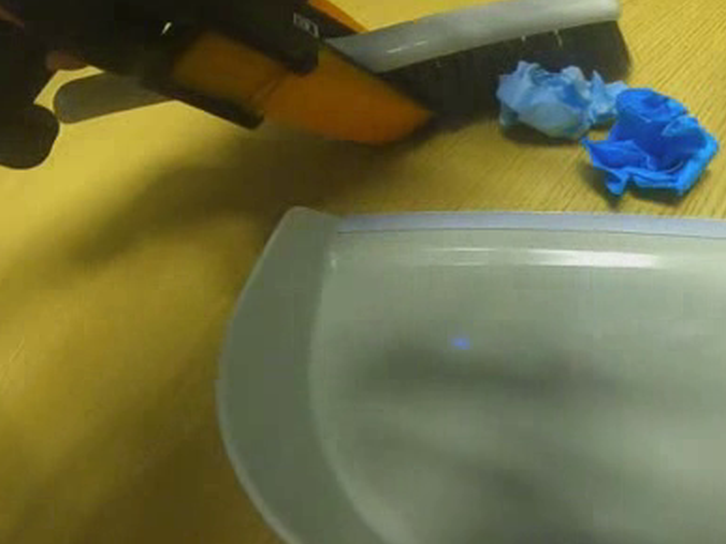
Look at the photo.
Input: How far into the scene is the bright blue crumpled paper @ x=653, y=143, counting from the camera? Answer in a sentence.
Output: From where the picture was taken, the bright blue crumpled paper @ x=653, y=143 is about 22.2cm away.
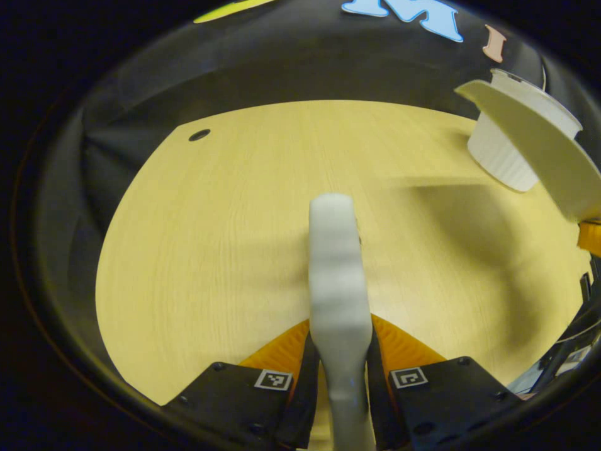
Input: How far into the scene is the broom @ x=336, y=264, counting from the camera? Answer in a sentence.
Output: From where the picture was taken, the broom @ x=336, y=264 is about 11.8cm away.
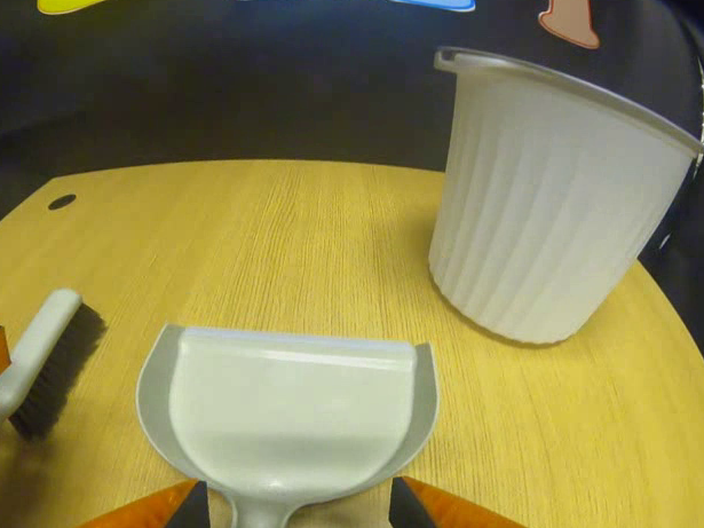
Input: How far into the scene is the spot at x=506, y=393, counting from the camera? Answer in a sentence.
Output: From where the picture was taken, the spot at x=506, y=393 is about 26.4cm away.
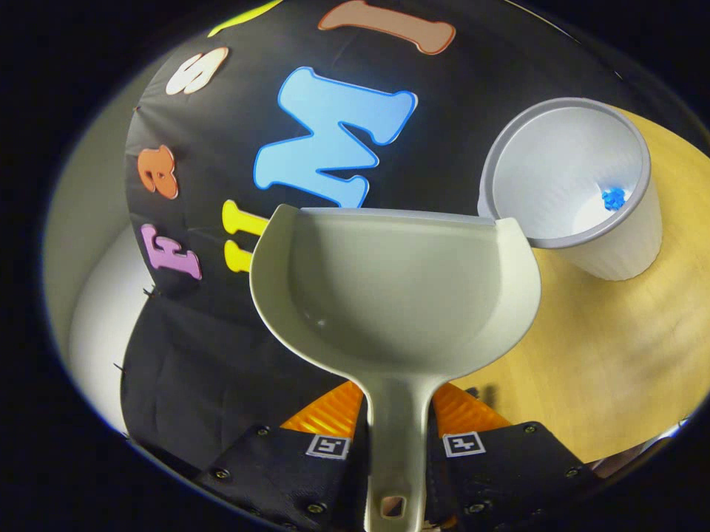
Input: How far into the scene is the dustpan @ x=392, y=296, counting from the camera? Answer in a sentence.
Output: From where the picture was taken, the dustpan @ x=392, y=296 is about 16.4cm away.
